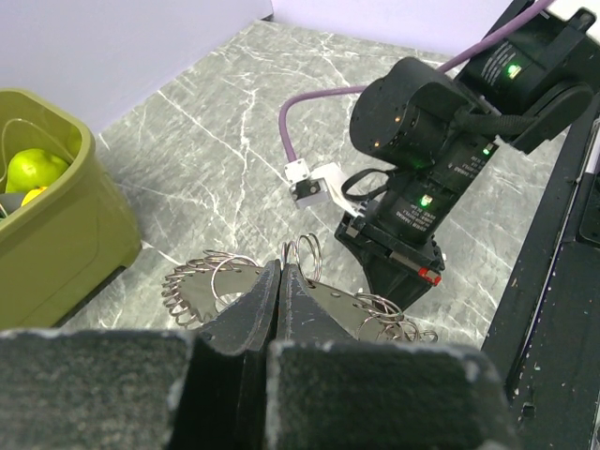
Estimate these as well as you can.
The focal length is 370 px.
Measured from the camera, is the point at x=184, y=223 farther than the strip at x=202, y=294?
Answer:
Yes.
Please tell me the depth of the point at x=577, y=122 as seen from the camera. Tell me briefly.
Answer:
In this image, the depth of the point at x=577, y=122 is roughly 0.539 m.
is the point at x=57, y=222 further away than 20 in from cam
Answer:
No.
